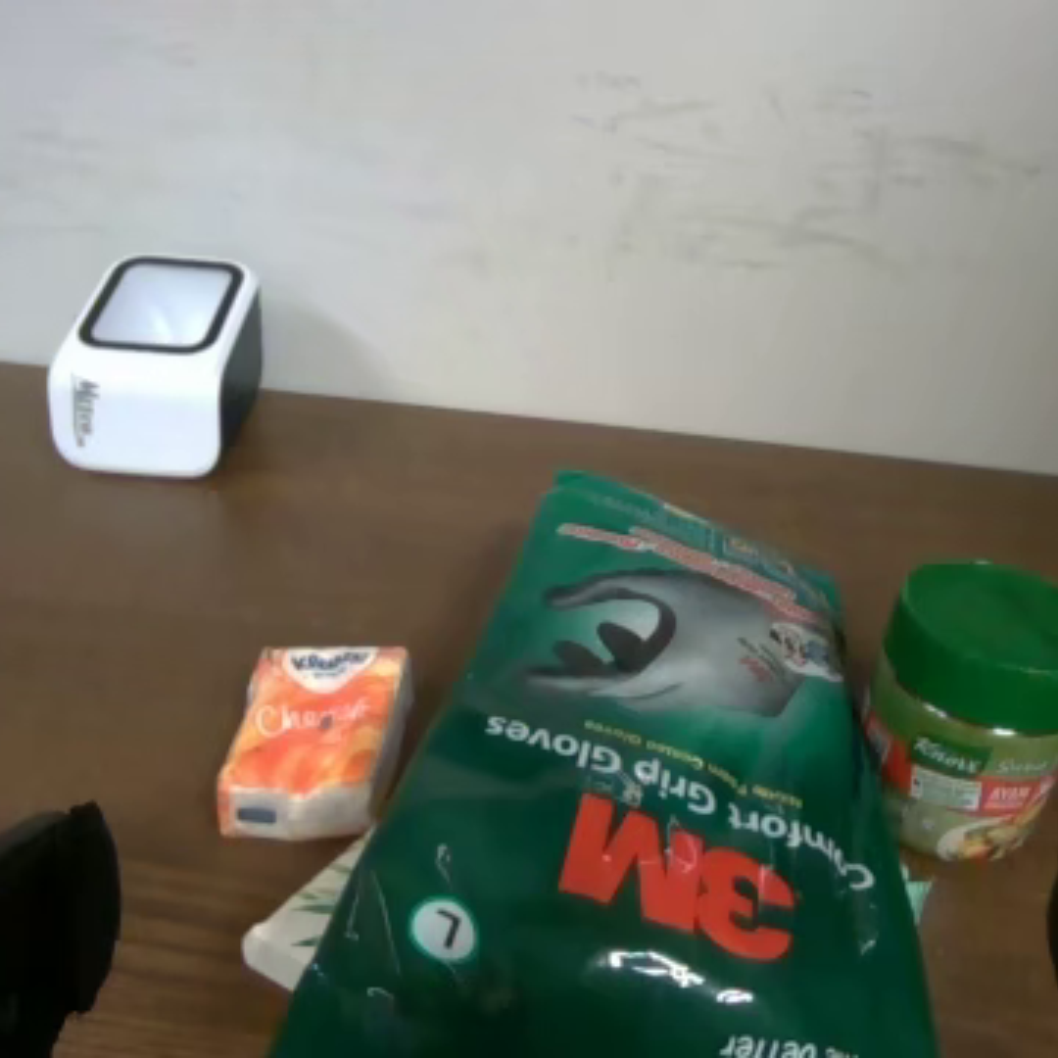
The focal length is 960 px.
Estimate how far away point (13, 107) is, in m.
0.562
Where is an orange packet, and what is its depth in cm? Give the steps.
Location: (330, 692)
Edges: (233, 743), (398, 743)
Size in the image = 398 - 233 = 165 px
Real size ≈ 5.4 cm
Depth = focal length × real size / size in the image = 960 × 5.4 / 165 = 31.4 cm
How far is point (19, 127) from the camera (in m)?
0.568
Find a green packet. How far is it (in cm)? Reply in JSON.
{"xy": [624, 886], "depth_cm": 22.1}
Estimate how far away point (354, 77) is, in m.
0.539
